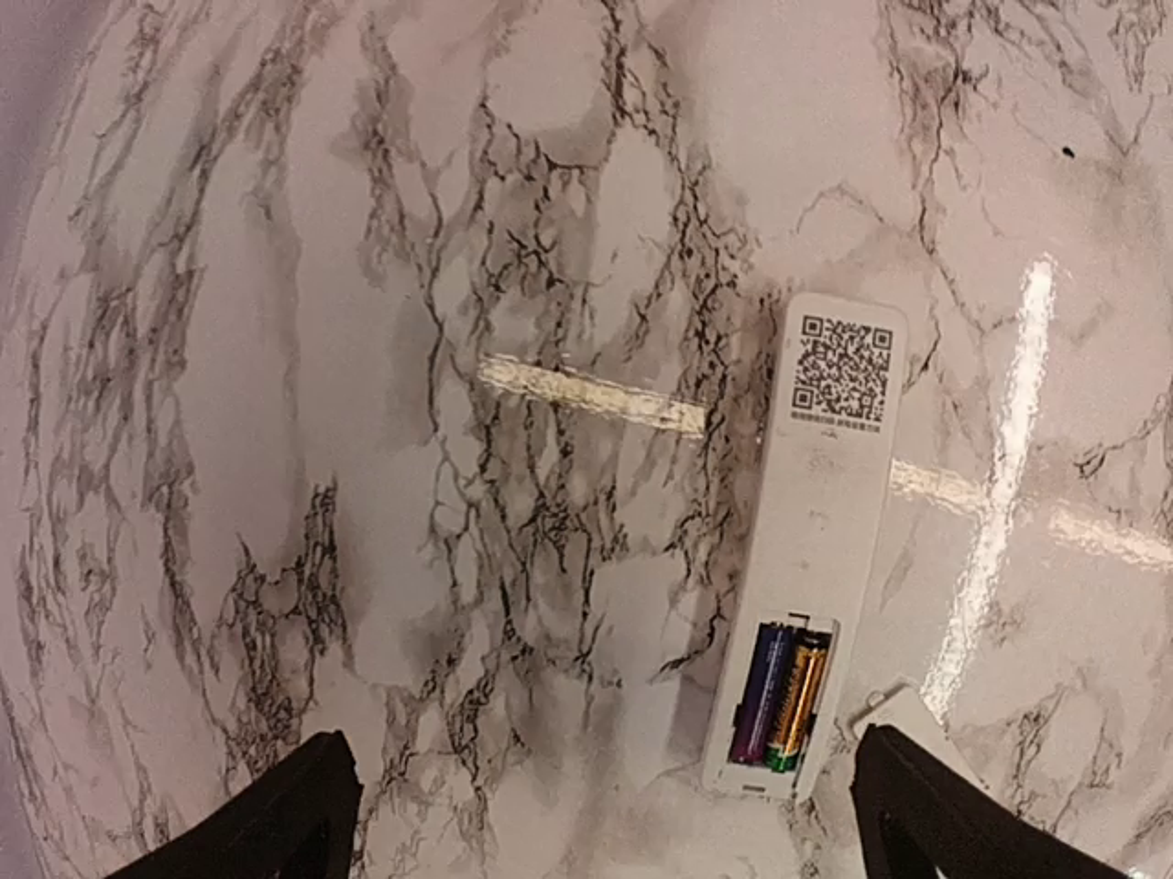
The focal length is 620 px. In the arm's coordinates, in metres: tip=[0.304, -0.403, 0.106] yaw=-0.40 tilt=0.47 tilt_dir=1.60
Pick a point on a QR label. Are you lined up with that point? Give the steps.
QR label: pixel (845, 358)
Where the gripper would land: (670, 621)
Offset right in the image ≈ 0.052 m
Offset up in the image ≈ 0.077 m
Image right, in the arm's axes = (cos(yaw), sin(yaw)) = (cos(-0.40), sin(-0.40)) = (0.921, -0.389)
Image up, in the arm's axes = (-sin(yaw), cos(yaw)) = (0.389, 0.921)
Move = offset right × image right + offset up × image up = 0.052 × (0.921, -0.389) + 0.077 × (0.389, 0.921) = (0.078, 0.051) m
New position = tip + move = (0.304, -0.403) + (0.078, 0.051) = (0.382, -0.352) m
Distance to move = √(0.078² + 0.051²) = 0.093 m
Lined up (within 0.02 m)? 0.093 ≥ 0.02, so no
